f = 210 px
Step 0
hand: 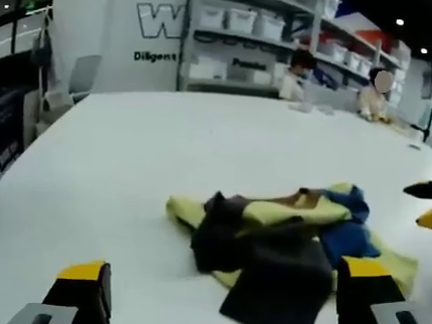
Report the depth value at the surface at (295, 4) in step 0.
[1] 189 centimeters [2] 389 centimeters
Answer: [1]
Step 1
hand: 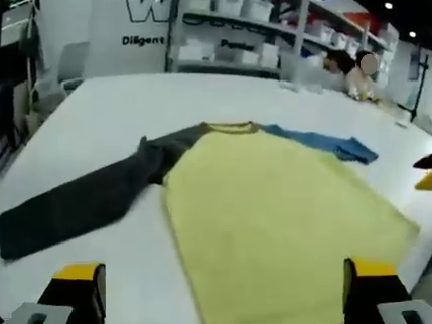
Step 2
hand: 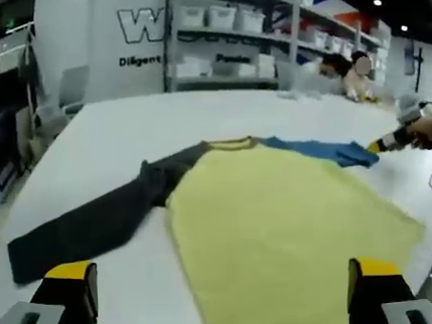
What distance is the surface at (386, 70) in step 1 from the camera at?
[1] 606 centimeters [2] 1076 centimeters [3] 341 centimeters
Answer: [3]
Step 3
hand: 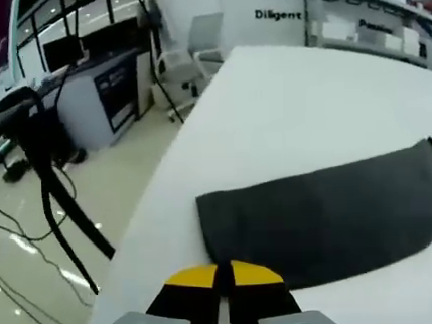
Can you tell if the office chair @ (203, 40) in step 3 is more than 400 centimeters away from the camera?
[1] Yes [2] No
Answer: [2]
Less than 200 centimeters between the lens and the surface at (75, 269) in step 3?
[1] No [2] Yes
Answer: [2]
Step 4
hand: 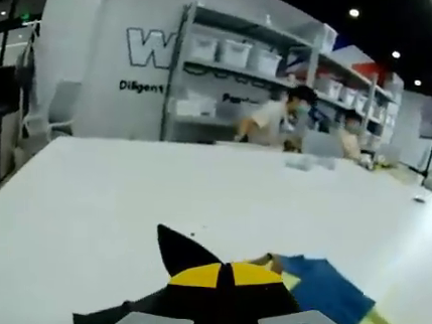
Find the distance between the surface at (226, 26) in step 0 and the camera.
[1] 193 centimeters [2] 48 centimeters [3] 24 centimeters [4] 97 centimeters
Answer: [1]
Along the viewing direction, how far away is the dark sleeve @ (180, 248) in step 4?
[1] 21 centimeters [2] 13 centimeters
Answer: [2]
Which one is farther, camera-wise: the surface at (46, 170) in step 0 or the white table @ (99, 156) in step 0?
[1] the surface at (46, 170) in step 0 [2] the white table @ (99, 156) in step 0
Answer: [2]
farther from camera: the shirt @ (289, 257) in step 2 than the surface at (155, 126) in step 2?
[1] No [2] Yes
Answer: [1]
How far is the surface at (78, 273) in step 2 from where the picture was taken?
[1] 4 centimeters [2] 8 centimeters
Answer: [2]
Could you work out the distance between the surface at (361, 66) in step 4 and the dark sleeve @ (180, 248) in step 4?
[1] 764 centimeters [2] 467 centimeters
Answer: [2]
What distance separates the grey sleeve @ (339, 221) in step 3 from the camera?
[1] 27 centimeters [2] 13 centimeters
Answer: [2]
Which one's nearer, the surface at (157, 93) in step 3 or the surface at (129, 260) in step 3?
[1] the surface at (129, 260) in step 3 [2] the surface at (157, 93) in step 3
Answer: [1]
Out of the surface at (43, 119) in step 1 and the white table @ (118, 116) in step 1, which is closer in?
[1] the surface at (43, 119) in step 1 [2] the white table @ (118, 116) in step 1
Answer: [2]
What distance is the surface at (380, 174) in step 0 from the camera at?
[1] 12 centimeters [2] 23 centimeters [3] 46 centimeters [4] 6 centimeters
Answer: [3]
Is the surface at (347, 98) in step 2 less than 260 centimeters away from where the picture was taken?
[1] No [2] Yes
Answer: [2]
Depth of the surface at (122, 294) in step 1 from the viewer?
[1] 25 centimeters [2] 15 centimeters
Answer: [2]
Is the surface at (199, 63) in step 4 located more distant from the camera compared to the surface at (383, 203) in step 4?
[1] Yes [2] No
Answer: [1]
